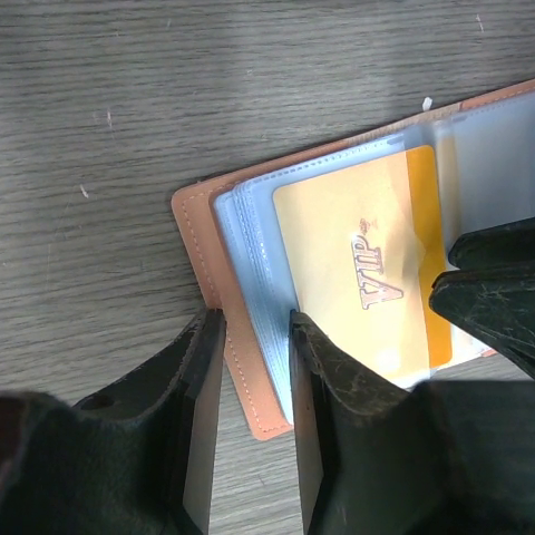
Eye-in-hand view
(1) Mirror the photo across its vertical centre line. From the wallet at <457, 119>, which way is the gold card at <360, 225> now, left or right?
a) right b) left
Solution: a) right
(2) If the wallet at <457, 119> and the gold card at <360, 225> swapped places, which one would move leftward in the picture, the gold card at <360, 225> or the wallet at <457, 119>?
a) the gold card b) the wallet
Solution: b) the wallet
